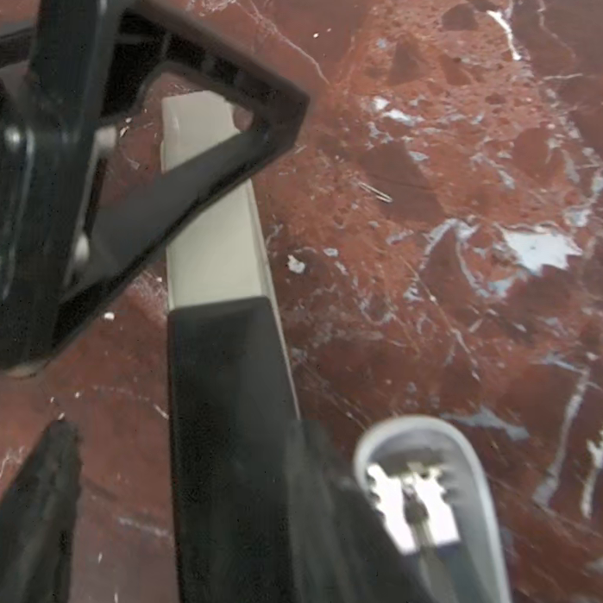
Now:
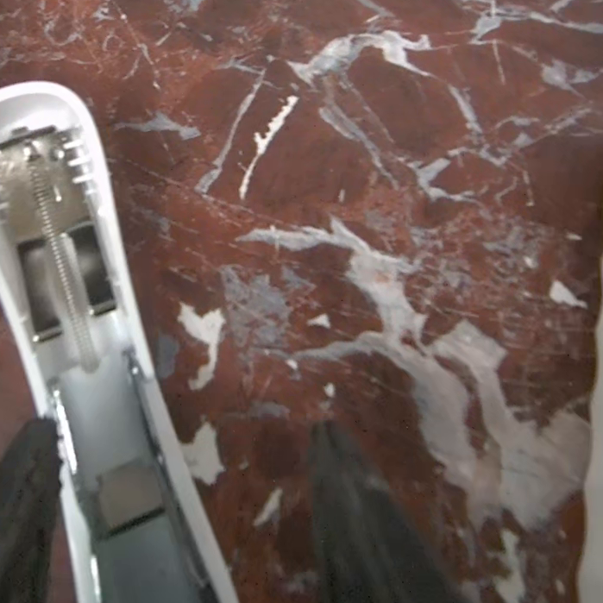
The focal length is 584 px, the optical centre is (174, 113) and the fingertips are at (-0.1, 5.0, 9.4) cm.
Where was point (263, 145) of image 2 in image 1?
[600, 457]
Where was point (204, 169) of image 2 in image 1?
[539, 477]
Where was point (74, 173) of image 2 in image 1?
[459, 501]
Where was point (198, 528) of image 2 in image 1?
out of view
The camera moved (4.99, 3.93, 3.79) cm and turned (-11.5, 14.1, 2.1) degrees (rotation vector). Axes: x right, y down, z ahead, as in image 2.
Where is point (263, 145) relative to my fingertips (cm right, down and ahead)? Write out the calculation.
Match in image 1: (600, 457)
Lens distortion: small
Without the rotation = (600, 457) rotated by (11.5, -14.1, -2.1) degrees = (394, 273)
Parallax in x = 394 - 263 = 131 px
Pixels from centre = 394 - 174 = 220 px
Depth = (focal length × move right - pixels from centre × move ahead) / parallax = (584 × 4.99 - 220 × 3.79) / 131 = (2914.16 - 833.8) / 131 = 2080.36 / 131 = 15.9 cm
Right of the camera = (x - centre x) × depth / focal length = (263 - 174) × 15.9 / 584 = 2.4 cm
Down from the camera = (y - centre y) × depth / focal length = (145 - 113) × 15.9 / 584 = 0.9 cm
From the fingertips = (right, down, depth) - fingertips = (2.4, 0.9, 15.9) - (-0.1, 5.0, 9.4) = (2.5, -4.1, 6.5) cm
Between the fingers? no
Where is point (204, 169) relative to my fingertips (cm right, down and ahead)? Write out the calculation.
Match in image 1: (539, 477)
Lens distortion: small
Without the rotation = (539, 477) rotated by (11.5, -14.1, -2.1) degrees = (349, 294)
Parallax in x = 349 - 204 = 145 px
Pixels from centre = 349 - 174 = 175 px
Depth = (focal length × move right - pixels from centre × move ahead) / parallax = (584 × 4.99 - 175 × 3.79) / 145 = (2914.16 - 663.25) / 145 = 2250.91 / 145 = 15.5 cm
Right of the camera = (x - centre x) × depth / focal length = (204 - 174) × 15.5 / 584 = 0.8 cm
Down from the camera = (y - centre y) × depth / focal length = (169 - 113) × 15.5 / 584 = 1.5 cm
From the fingertips = (right, down, depth) - fingertips = (0.8, 1.5, 15.5) - (-0.1, 5.0, 9.4) = (0.9, -3.5, 6.1) cm
Between the fingers? no
